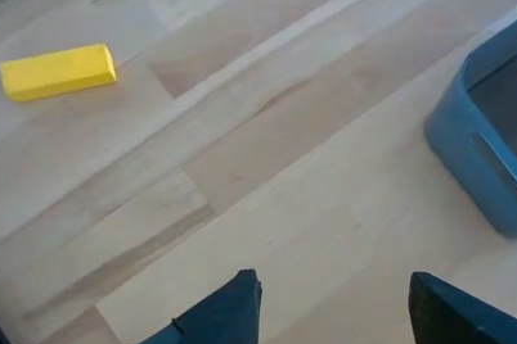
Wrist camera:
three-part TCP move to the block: Left: 18.8 cm, up: 5.4 cm and forward: 21.7 cm
